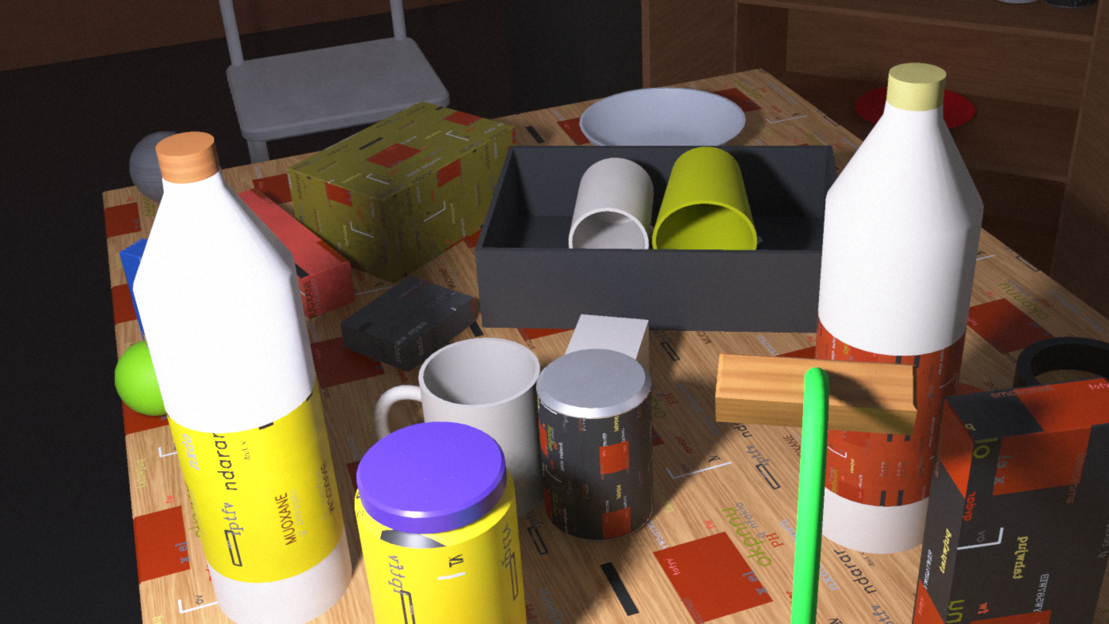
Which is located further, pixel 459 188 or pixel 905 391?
pixel 459 188

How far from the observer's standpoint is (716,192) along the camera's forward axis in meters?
1.014

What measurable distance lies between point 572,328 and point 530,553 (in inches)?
10.64

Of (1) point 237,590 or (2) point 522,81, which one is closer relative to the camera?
(1) point 237,590

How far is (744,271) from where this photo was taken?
1011 millimetres

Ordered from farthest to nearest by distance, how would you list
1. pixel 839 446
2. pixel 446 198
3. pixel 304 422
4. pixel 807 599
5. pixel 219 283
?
pixel 446 198, pixel 839 446, pixel 304 422, pixel 219 283, pixel 807 599

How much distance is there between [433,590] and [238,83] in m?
2.309

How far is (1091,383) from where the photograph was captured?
657 millimetres

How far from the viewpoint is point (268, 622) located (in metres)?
0.784

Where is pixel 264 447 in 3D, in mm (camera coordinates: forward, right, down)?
(716, -165, 77)

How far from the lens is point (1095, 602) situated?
2.287ft

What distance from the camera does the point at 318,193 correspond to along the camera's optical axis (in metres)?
1.146

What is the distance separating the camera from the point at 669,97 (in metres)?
1.395

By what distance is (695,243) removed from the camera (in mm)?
1081

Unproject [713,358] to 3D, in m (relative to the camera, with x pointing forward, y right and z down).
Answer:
(1.012, 0.127, 0.037)

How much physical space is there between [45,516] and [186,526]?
1.579m

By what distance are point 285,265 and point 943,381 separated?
0.389 meters

